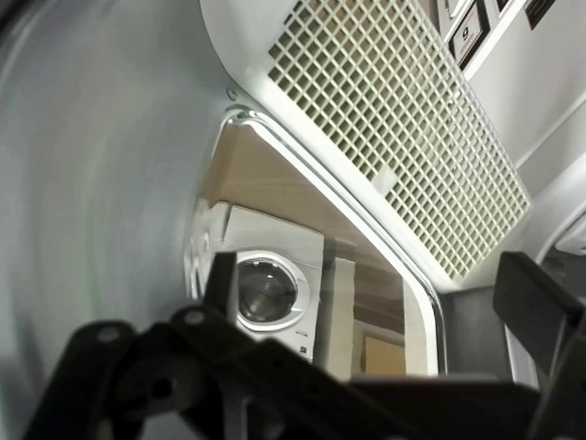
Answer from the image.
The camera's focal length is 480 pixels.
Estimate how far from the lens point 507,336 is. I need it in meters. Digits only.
0.500
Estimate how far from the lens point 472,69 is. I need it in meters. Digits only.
0.820
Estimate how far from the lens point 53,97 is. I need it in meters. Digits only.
0.187
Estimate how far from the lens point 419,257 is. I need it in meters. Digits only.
0.433
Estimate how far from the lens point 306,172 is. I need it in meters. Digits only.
0.346
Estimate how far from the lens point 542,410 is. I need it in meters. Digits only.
0.078
